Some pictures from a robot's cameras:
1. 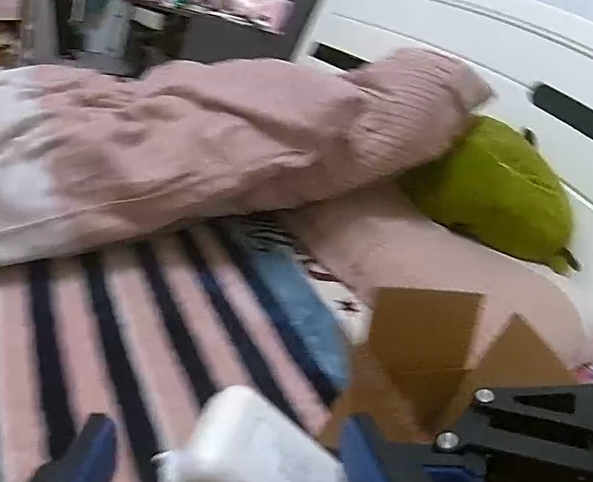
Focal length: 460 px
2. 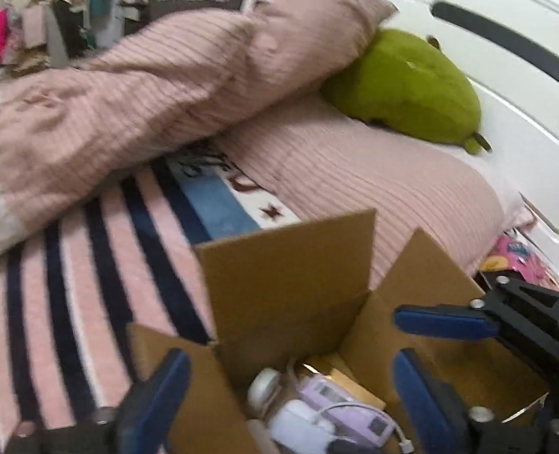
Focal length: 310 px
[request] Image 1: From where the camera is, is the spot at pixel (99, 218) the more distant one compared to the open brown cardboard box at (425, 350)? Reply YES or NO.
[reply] YES
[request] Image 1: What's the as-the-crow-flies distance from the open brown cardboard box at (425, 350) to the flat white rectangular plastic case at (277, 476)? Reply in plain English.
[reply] roughly 0.260 meters
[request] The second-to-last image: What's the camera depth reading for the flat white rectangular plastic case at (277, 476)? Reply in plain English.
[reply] 0.117 meters, roughly.
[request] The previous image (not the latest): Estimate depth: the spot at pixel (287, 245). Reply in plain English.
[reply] About 0.699 meters.
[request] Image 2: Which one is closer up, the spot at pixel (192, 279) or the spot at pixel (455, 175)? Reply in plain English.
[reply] The spot at pixel (192, 279) is the nearer one.
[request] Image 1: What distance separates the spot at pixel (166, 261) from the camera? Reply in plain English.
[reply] The depth is 0.562 meters.
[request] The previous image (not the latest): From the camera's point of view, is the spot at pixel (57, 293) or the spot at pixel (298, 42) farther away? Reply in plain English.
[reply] I think the spot at pixel (298, 42).
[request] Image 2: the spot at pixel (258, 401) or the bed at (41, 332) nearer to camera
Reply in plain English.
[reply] That's the spot at pixel (258, 401).
